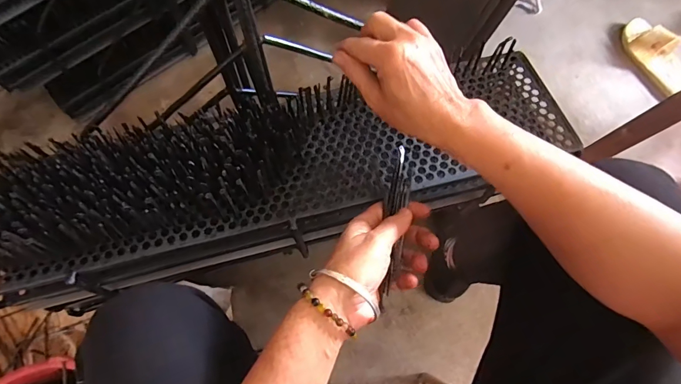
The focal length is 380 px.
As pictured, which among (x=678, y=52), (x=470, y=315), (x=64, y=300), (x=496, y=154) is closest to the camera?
(x=496, y=154)

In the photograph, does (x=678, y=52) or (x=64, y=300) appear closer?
(x=64, y=300)

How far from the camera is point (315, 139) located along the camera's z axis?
411 mm

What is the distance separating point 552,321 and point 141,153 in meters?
0.443

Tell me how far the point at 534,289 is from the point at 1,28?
0.870 metres

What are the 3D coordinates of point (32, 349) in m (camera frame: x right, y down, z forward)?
(-0.577, 0.294, 0.687)

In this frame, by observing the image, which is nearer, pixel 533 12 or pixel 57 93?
pixel 57 93

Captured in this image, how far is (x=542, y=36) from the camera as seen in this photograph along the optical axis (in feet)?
3.242

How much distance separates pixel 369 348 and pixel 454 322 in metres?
0.175

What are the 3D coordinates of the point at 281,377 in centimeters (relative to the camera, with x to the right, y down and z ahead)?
(-4.2, 13.1, 26.9)

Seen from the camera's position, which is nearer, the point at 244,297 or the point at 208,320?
the point at 208,320

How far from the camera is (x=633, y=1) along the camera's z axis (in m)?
1.048

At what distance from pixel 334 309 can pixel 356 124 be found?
208mm

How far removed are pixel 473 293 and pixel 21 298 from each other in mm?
713

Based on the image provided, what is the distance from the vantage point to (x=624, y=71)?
3.213ft

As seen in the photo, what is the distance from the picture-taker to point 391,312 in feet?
2.527

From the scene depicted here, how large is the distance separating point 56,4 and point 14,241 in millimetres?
496

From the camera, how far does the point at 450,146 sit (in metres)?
0.316

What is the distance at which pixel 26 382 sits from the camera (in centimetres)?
53.2

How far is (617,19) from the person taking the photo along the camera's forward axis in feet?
3.405

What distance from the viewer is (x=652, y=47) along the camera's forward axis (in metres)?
0.958

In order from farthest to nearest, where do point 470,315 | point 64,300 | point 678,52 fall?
point 678,52
point 470,315
point 64,300

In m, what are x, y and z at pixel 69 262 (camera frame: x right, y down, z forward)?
(-0.257, 0.067, 0.348)
